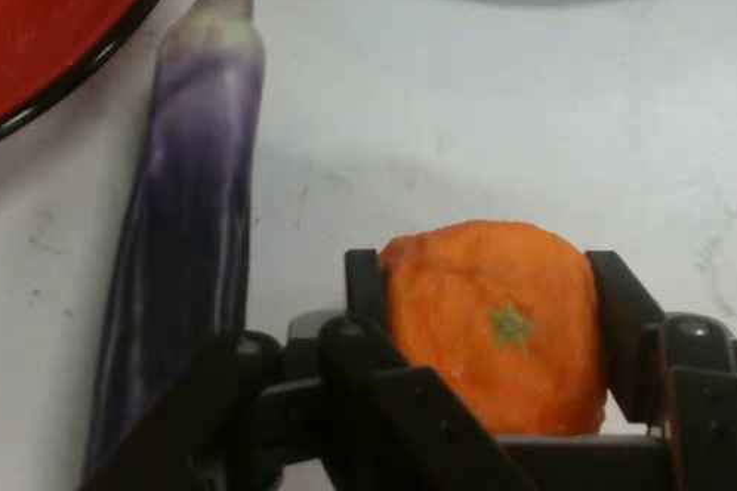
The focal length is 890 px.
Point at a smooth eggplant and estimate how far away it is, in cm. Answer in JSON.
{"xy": [193, 195], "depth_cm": 21.9}
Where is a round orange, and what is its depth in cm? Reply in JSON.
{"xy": [493, 326], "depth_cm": 15.5}
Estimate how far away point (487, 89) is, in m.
0.262
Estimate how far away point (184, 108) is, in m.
0.224
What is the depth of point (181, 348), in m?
0.207
